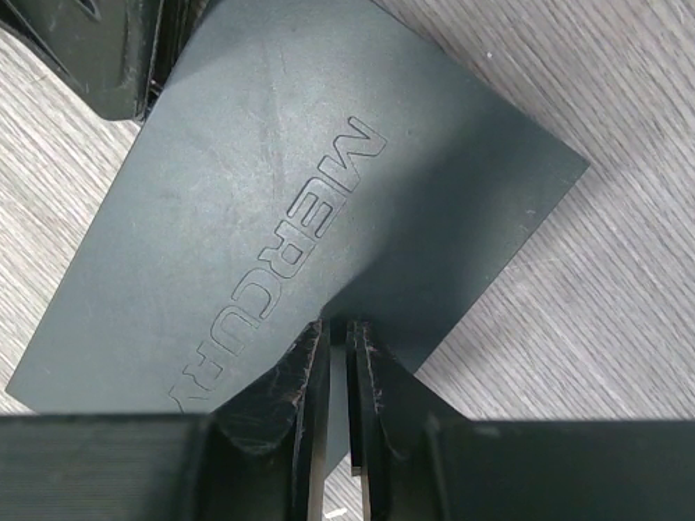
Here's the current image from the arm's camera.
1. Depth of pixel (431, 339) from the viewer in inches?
Around 5.9 in
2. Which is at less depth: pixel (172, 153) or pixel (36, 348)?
Pixel (172, 153)
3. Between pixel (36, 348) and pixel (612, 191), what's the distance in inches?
Around 7.0 in
